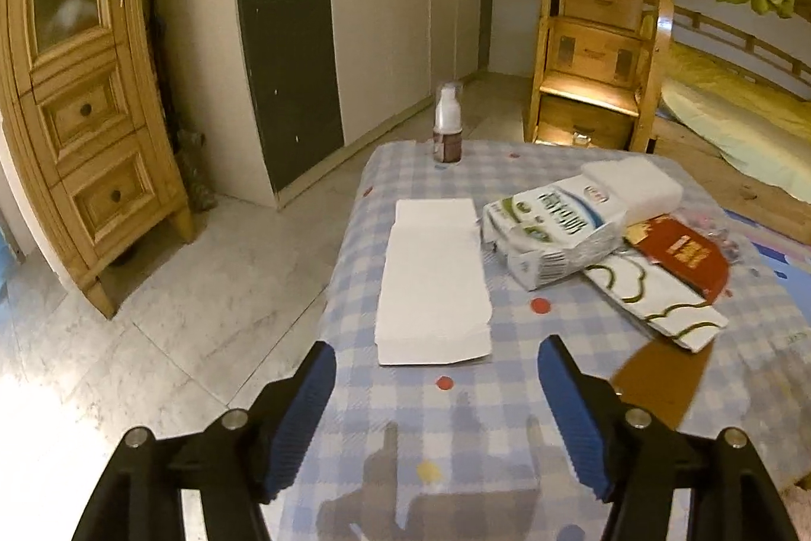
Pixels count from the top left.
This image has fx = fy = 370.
Input: Suppose a fan blew on the white foam block located at [639, 183] from the side that faces away from the centre of the picture. Which way would it get pushed, right or left?
1. left 2. right
Output: 1
Input: Suppose something hits the small bottle located at [448, 124] on the side next to the red packet located at [683, 252]. Does the small bottle located at [448, 124] move right or left in the image?
1. right 2. left
Output: 2
